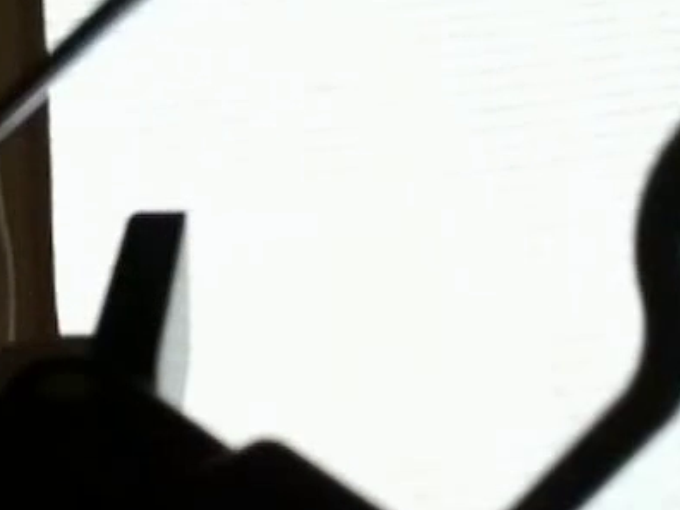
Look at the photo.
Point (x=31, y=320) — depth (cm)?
113.0 centimetres from the camera.
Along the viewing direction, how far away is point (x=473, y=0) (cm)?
Roughly 138.3 centimetres from the viewpoint.
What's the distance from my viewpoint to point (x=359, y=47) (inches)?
About 53.1 inches from the camera.
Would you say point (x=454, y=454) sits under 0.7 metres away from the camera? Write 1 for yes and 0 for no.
0
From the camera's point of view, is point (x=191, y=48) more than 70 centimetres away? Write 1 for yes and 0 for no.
1
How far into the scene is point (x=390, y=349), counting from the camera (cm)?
About 129.3 centimetres from the camera.
